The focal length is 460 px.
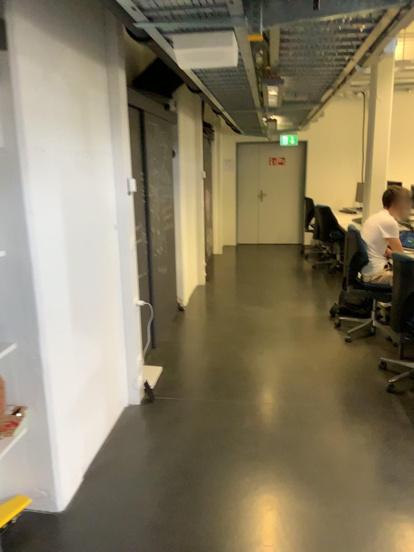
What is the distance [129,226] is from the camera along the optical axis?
9.63 ft

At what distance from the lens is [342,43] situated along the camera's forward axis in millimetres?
2230

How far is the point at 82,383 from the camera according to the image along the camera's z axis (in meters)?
2.39

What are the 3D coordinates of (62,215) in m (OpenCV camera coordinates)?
(-0.67, -0.25, 2.13)

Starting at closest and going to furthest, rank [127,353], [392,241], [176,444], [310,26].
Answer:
[310,26]
[176,444]
[127,353]
[392,241]

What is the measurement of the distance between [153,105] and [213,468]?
2.80 meters

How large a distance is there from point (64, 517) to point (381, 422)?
1.89 metres

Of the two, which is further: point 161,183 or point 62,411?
point 161,183

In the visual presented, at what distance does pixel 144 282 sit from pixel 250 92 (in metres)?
1.71

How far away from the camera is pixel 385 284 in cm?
406

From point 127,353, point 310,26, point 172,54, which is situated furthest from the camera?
point 127,353

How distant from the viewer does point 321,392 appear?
10.6ft

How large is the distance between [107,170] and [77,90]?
1.79ft

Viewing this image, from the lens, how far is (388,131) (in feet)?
14.9

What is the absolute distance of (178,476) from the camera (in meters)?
2.40

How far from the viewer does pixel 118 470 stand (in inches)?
97.1

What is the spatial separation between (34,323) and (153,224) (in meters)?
2.07

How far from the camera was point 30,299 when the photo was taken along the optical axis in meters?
1.97

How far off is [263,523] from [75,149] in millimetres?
1968

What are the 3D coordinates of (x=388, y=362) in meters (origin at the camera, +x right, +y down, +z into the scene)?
(1.39, 0.70, 3.51)

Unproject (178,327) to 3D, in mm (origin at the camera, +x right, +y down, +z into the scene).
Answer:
(-270, 576, 4586)

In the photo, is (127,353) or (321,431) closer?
(321,431)

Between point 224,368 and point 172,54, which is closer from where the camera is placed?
point 172,54
